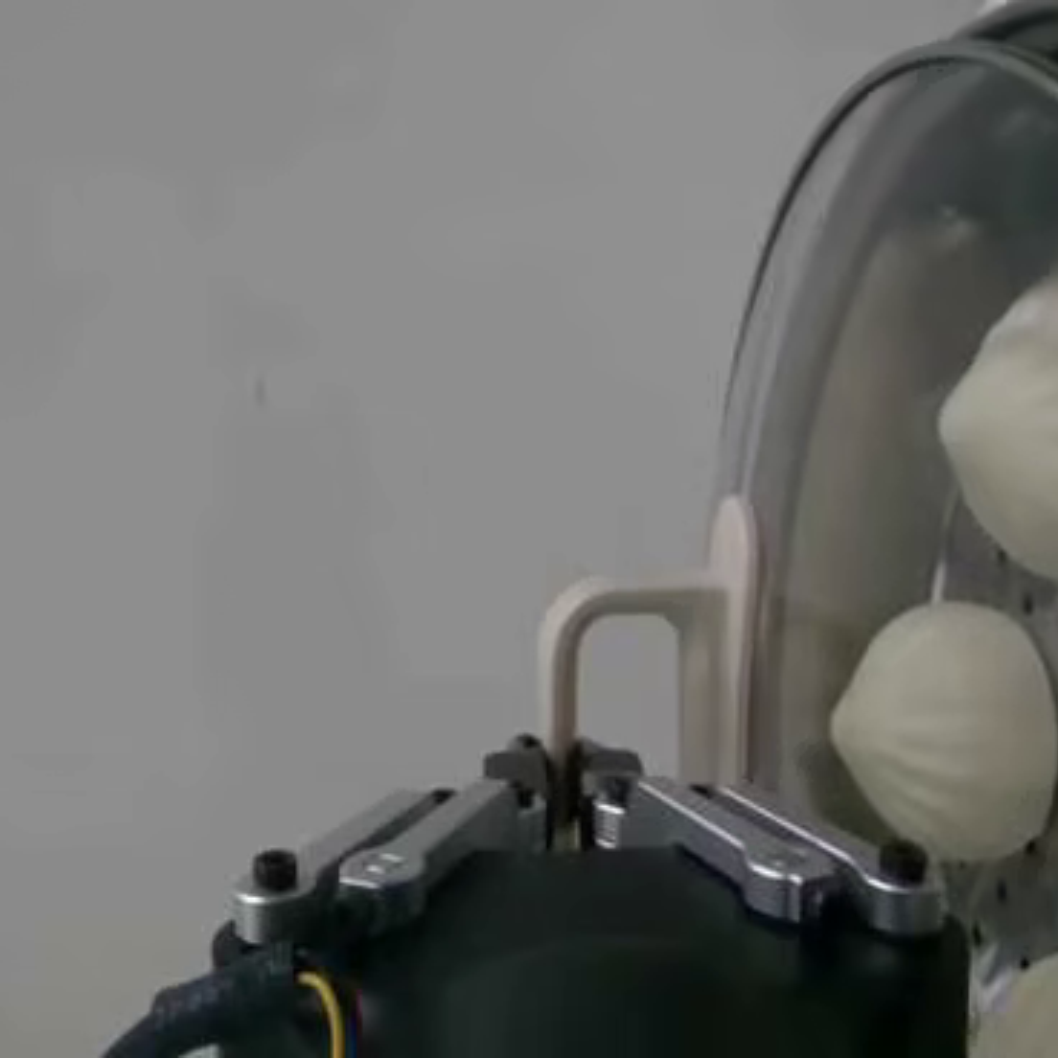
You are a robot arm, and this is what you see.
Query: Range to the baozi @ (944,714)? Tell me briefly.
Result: The distance between the lens and the baozi @ (944,714) is 26.6 centimeters.
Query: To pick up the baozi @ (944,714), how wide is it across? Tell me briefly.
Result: In reality, the baozi @ (944,714) is 6.2 centimeters wide.
